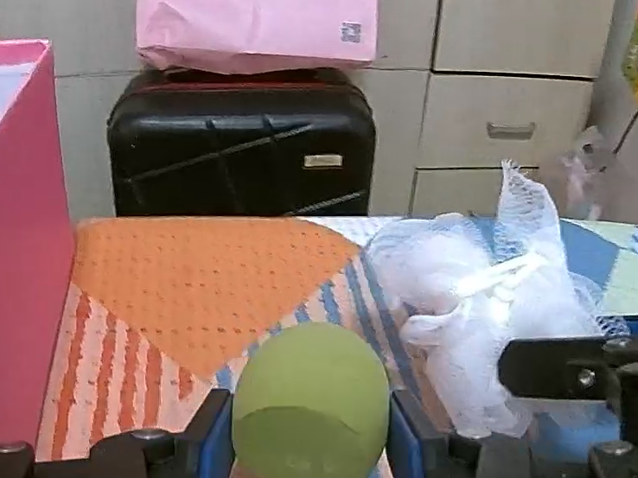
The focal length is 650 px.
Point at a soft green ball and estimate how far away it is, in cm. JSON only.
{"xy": [309, 429], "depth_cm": 13.9}
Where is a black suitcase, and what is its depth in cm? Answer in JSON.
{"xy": [280, 143], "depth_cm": 81.6}
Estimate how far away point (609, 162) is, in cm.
109.8
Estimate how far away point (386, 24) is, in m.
0.986
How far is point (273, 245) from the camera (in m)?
0.333
